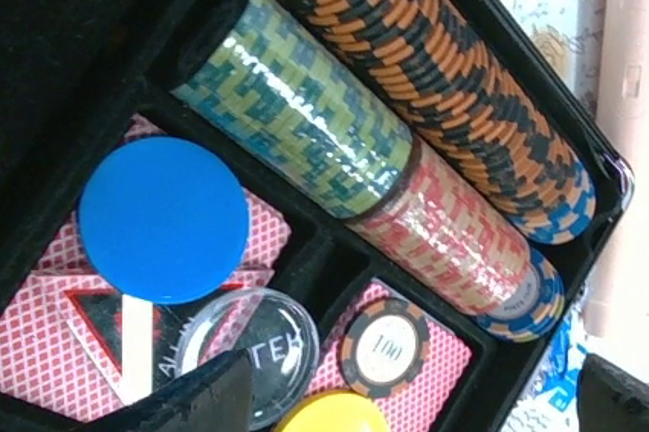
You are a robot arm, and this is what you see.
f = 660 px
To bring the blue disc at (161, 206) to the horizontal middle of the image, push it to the right.
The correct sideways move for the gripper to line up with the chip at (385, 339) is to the left.
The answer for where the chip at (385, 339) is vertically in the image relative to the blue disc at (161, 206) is down.
